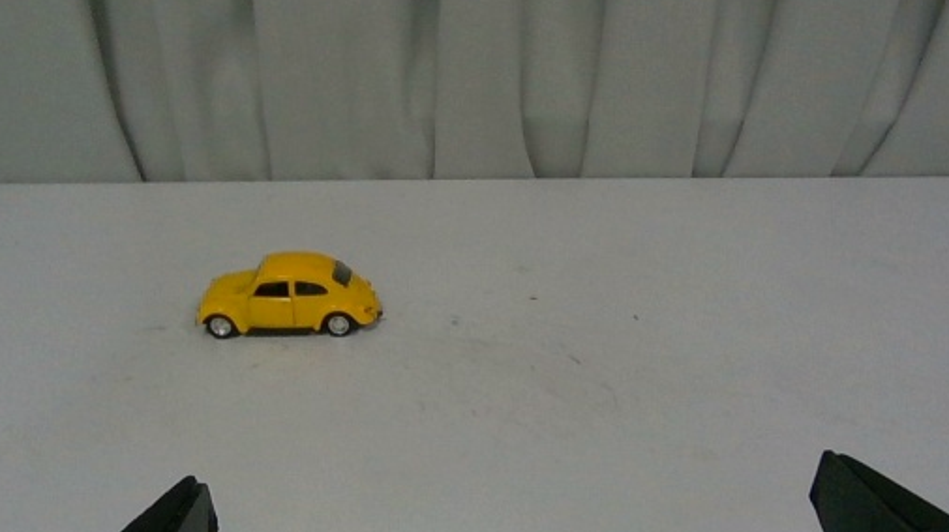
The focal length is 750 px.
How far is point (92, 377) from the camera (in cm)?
46.6
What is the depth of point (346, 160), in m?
0.683
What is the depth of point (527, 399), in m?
0.444
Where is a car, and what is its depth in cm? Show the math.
Position in the image: (301, 291)
Opposite edges: (204, 295), (375, 293)
Span in the image = √((375 - 204)² + (295 - 293)²) = 171 px
Actual span ≈ 10.9 cm
Depth = focal length · actual span / span in the image = 750 · 10.9 / 171 = 47.8 cm
